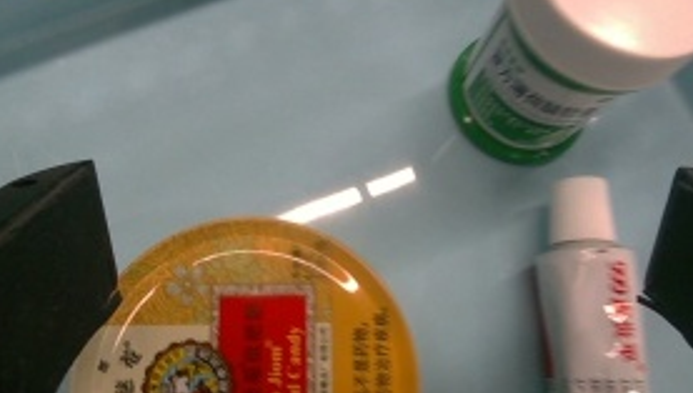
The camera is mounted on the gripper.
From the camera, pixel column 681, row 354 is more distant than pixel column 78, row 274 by 0.061 m.
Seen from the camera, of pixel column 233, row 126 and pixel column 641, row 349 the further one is pixel column 233, row 126.
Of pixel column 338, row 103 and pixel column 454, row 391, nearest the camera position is pixel column 454, row 391.
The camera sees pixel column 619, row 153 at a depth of 0.151 m.
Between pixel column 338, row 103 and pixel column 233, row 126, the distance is 0.029 m.
